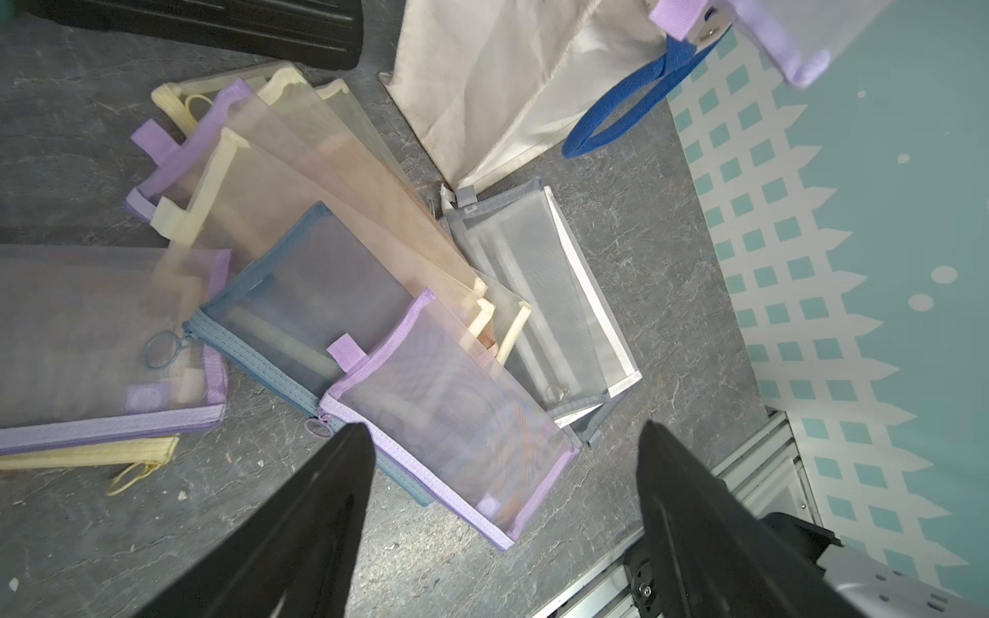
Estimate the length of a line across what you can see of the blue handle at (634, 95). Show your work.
True span ~ 13.3 cm
Edges: (566, 157), (691, 44)
Span in the image = sqrt((691 - 566)**2 + (157 - 44)**2) = 169 px
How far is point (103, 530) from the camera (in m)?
0.224
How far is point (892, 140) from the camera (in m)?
0.432
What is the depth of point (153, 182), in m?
0.246
